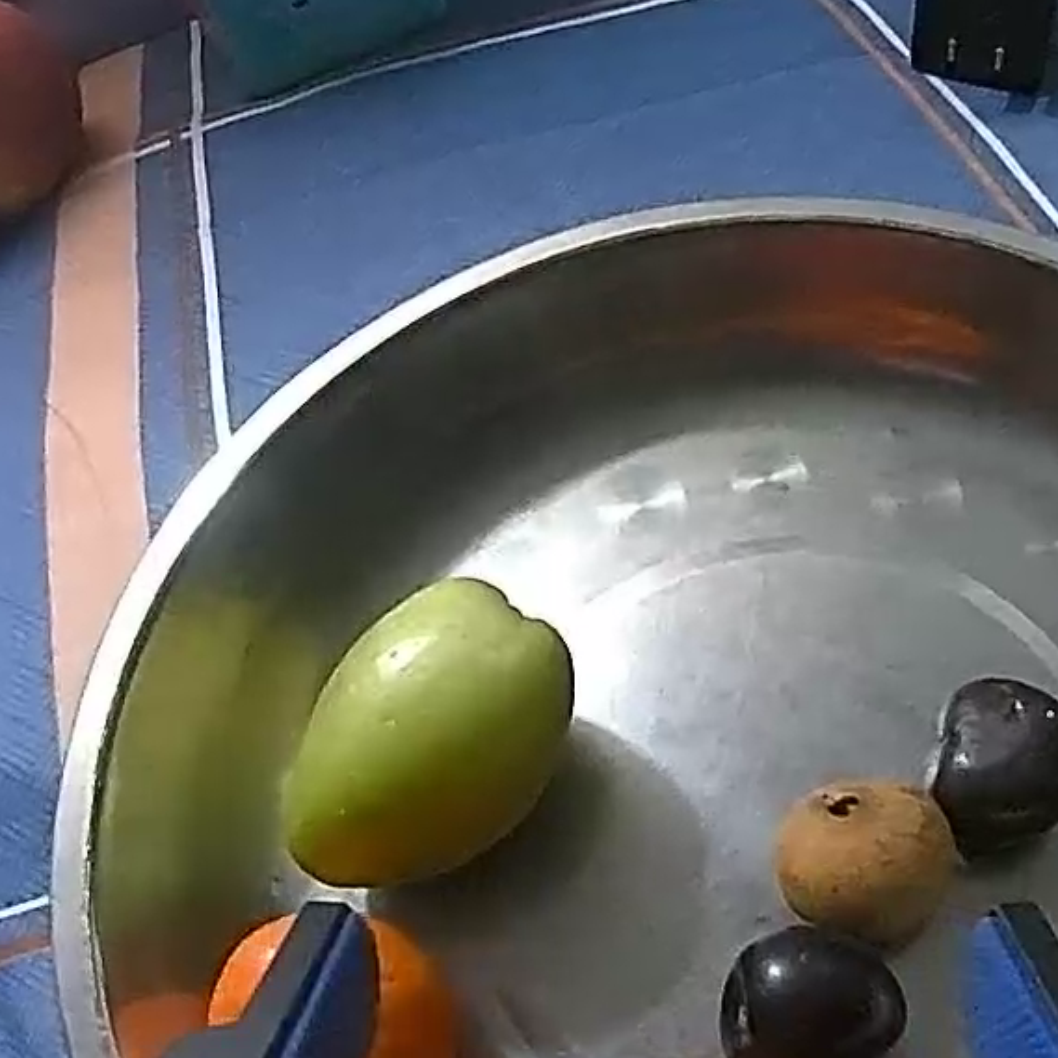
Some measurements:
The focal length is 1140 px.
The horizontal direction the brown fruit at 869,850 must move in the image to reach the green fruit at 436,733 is left.
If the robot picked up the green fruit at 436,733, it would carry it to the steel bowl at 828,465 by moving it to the right in the frame.
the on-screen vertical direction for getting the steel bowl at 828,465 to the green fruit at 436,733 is down
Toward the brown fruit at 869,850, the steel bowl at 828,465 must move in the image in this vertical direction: down.
